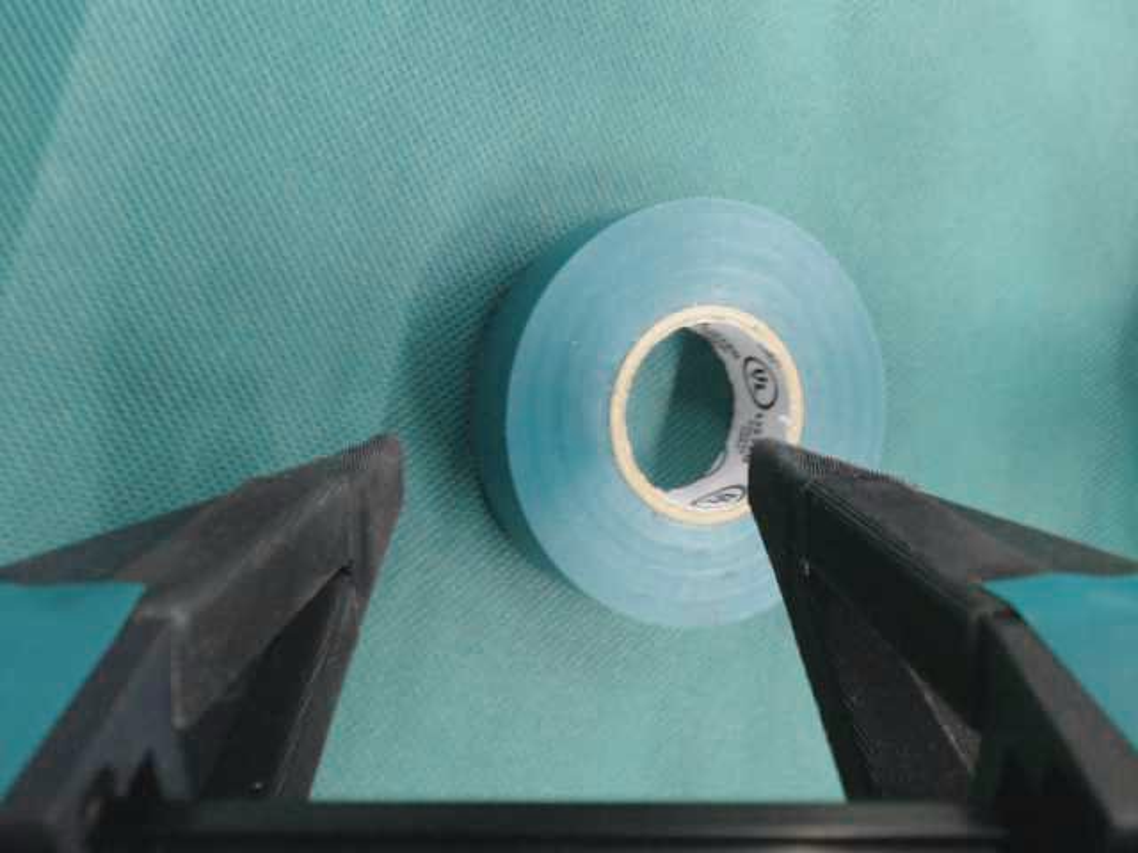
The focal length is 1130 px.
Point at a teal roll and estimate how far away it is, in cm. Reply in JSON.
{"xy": [724, 271], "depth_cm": 19.1}
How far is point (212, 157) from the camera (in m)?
0.173
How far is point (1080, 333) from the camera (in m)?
0.247
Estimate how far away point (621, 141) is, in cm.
20.1
